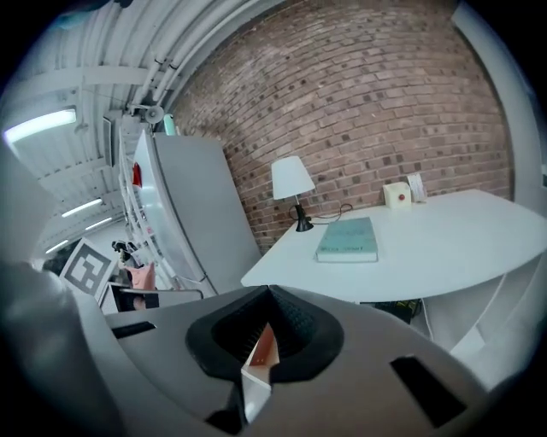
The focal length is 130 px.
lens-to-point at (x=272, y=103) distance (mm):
629
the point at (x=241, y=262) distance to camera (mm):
829
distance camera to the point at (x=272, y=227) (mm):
959
